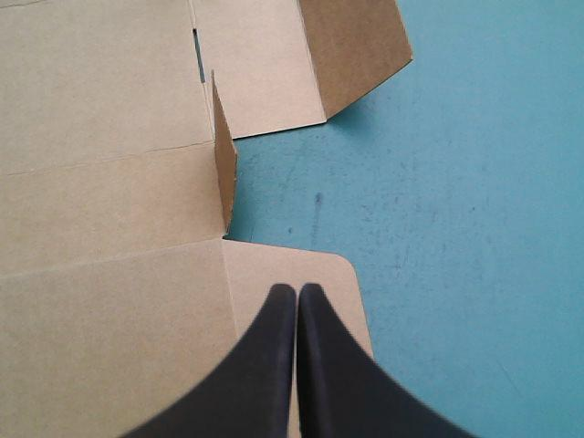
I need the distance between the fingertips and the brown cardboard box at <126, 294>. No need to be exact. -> My estimate: 280 mm.
